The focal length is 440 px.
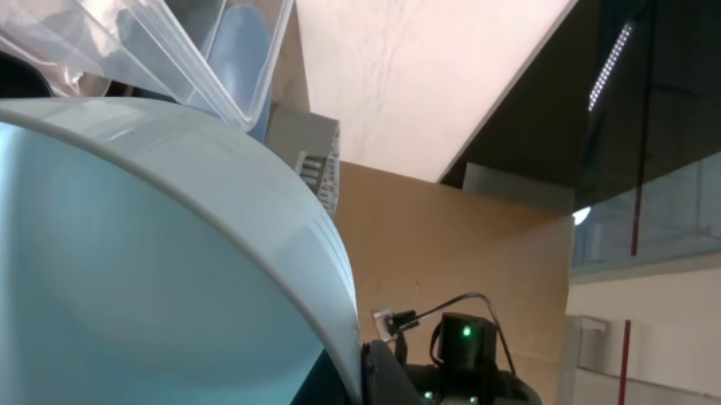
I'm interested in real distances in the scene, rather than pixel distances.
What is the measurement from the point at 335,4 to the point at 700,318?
8.764ft

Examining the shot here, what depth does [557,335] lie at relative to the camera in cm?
130.1

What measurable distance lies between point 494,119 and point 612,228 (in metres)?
2.497

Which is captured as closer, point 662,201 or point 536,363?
point 536,363

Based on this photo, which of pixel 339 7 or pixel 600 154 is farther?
pixel 600 154

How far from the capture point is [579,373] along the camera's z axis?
3189 mm

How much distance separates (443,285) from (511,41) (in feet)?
2.564

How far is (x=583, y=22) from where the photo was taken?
24.09 inches

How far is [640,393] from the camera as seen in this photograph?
2684mm

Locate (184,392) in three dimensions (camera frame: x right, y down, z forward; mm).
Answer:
(-57, 62, 140)

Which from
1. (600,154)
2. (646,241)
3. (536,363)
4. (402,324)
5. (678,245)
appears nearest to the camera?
(402,324)

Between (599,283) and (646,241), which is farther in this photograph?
(599,283)

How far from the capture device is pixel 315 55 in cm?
75.5

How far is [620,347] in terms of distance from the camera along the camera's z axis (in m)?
2.834

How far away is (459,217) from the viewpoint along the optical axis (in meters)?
1.309

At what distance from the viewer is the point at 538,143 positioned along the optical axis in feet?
3.278

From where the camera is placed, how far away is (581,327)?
10.431ft

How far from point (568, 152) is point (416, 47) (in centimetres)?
55.3

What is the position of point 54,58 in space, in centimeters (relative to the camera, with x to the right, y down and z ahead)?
(-15.1, -7.1, 21.1)

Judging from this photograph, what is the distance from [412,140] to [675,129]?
0.669 m

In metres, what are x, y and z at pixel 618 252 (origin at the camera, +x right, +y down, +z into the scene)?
(1.690, 0.328, 2.882)

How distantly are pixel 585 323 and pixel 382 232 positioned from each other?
2.585 m

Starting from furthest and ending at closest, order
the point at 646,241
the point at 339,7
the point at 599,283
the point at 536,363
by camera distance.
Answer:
the point at 599,283, the point at 646,241, the point at 536,363, the point at 339,7
